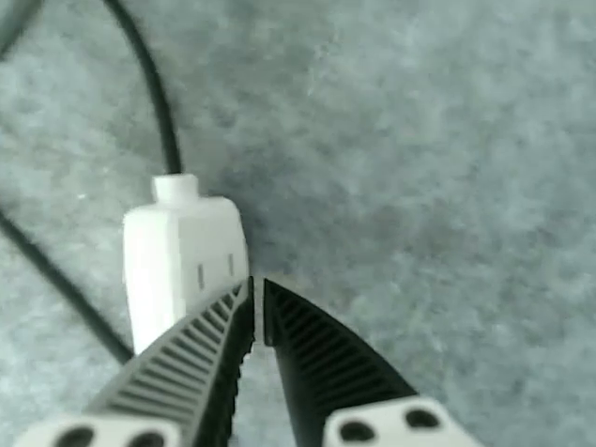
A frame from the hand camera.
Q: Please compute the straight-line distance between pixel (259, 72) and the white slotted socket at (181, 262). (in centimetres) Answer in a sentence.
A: A string stretched from pixel (259, 72) to the white slotted socket at (181, 262) would measure 5.7 centimeters.
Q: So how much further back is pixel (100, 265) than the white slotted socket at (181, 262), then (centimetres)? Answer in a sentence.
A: How much farther pixel (100, 265) is than the white slotted socket at (181, 262) from the camera: 2.9 centimeters.
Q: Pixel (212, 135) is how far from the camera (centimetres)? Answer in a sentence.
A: Relative to the camera, pixel (212, 135) sits at a depth of 12.5 centimeters.
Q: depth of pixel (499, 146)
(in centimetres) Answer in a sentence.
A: Pixel (499, 146) is at a depth of 11.8 centimeters.
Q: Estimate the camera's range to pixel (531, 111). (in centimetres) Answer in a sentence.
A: The camera sees pixel (531, 111) at a depth of 11.5 centimeters.
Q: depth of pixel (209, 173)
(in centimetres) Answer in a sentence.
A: The range from the camera to pixel (209, 173) is 12.7 centimeters.
